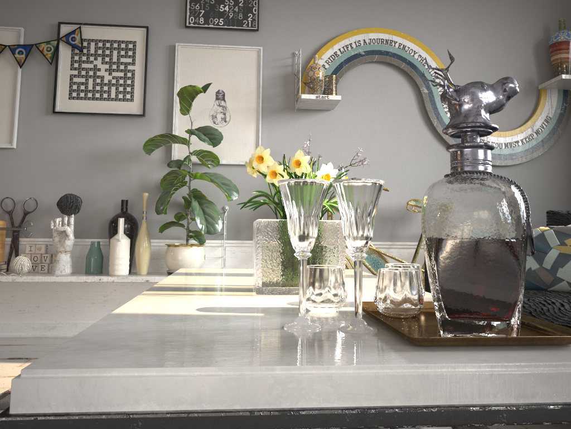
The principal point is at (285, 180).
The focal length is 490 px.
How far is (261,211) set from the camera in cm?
325

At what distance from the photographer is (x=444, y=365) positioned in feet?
1.82

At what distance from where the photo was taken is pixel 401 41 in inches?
135

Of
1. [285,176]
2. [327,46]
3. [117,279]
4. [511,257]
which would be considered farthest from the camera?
[327,46]

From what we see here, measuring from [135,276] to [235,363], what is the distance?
2.46 meters

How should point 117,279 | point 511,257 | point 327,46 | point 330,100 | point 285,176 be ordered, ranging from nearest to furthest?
point 511,257
point 285,176
point 117,279
point 330,100
point 327,46

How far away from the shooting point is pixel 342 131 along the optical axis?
3.36m

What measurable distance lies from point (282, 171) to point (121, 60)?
2.46 meters

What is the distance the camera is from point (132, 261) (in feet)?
9.95

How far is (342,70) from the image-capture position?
3364 millimetres

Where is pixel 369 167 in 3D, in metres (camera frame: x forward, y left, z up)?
(3.35, -0.57, 0.09)

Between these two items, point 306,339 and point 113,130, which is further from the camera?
point 113,130

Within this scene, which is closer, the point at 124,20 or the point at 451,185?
the point at 451,185

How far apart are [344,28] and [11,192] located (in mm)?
2442

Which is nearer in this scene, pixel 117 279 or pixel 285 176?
pixel 285 176

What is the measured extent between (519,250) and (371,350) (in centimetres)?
24

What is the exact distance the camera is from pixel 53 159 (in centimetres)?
316

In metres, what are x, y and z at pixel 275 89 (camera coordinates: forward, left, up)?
(3.34, 0.07, 0.62)

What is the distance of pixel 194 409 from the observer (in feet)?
1.71

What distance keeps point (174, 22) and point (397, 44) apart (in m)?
1.53

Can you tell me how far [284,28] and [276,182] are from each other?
8.06 feet

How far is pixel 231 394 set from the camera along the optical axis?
525 mm

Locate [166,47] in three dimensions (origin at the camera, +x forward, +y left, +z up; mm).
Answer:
(3303, 797, 889)
